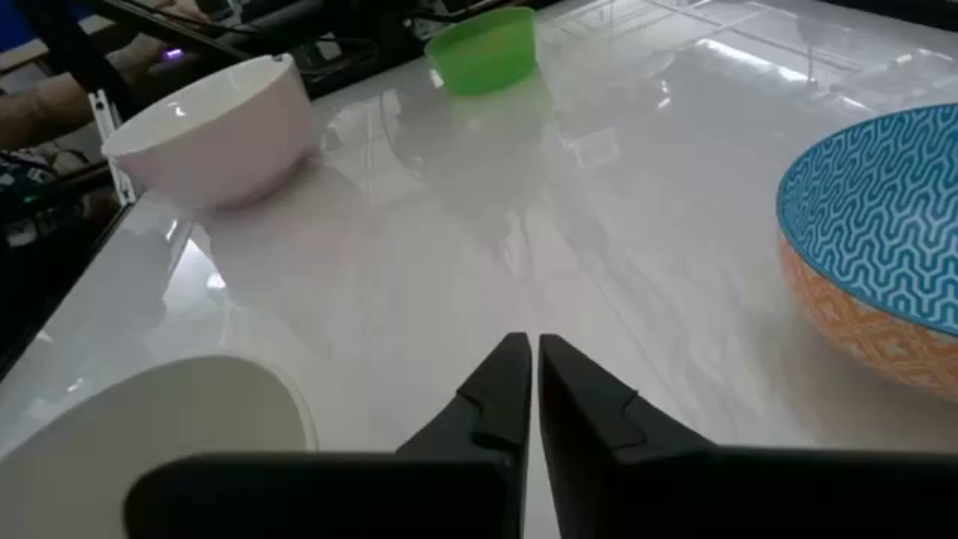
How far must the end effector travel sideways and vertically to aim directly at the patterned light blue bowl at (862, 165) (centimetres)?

14.6 centimeters to the right, 2.7 centimeters up

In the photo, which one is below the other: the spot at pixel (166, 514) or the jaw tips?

the spot at pixel (166, 514)

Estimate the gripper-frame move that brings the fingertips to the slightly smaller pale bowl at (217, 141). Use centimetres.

21.9 centimeters to the left, 1.8 centimeters up, 29.8 centimeters forward

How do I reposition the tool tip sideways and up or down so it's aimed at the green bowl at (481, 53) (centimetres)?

1.0 centimeters to the left, 8.8 centimeters up

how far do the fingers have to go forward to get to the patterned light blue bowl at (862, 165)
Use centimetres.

10.3 centimeters

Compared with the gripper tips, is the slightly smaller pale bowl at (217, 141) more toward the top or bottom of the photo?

top

